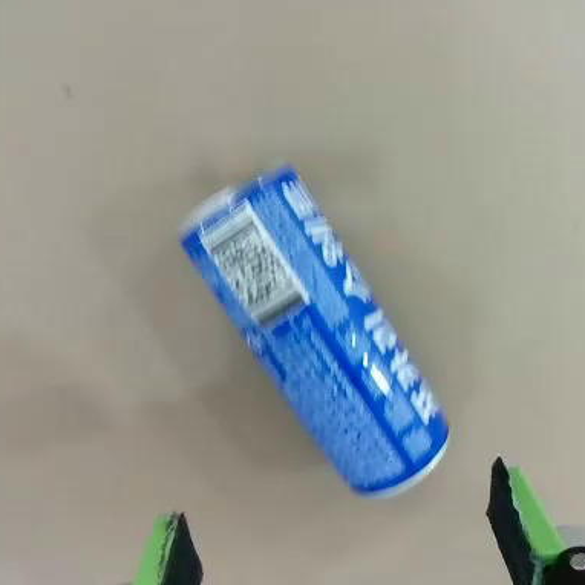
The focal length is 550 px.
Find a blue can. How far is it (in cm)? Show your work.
Position in the image: (261, 241)
Edge pixels: (267, 369), (374, 301)
Size in the image = sqrt((374 - 267)^2 + (369 - 301)^2) = 127 px
Real size: about 4.9 cm
Distance = focal length * real size / size in the image = 550 * 4.9 / 127 = 21.2 cm
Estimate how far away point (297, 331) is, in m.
0.20
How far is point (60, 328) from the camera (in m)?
0.23
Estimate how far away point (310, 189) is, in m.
0.25
